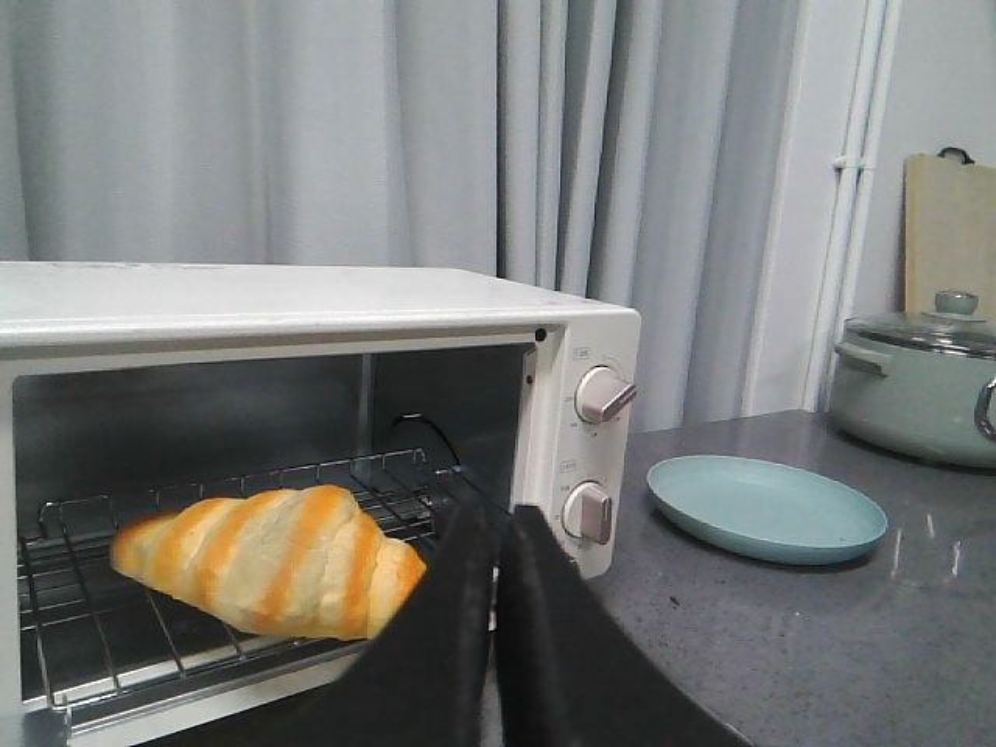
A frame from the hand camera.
remaining stroke from fingertips to the bread: 0.19 metres
the bread L/R of the gripper: Left
